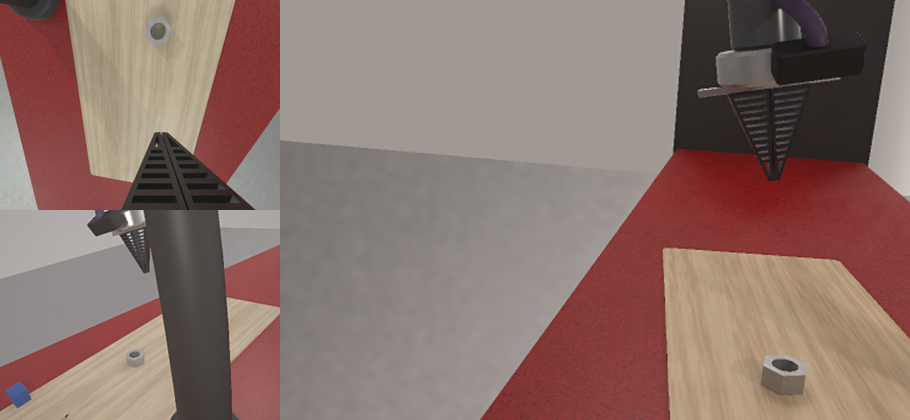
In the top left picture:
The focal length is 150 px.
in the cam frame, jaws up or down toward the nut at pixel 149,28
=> up
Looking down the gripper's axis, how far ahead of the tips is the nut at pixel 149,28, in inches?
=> 5.3 inches
